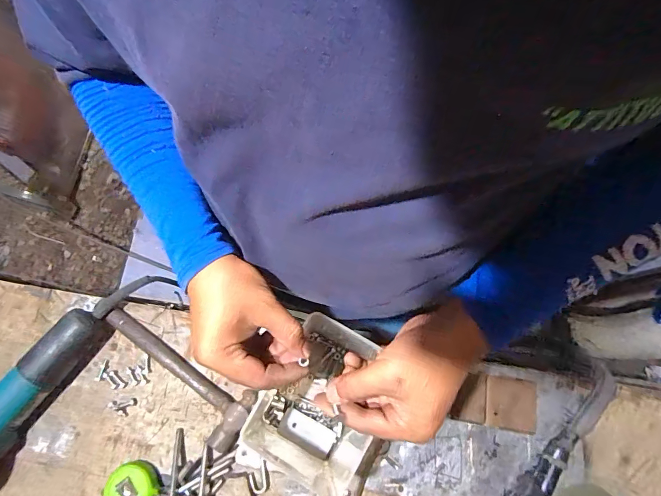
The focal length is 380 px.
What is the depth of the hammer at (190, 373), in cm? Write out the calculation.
Opposite edges: (115, 309), (232, 449)
Real size across the view ≈ 26.4 cm
Apparent size = √((232 - 115)² + (449 - 309)²) = 182 px
Depth = focal length · real size / apparent size = 380 · 26.4 / 182 = 55.1 cm
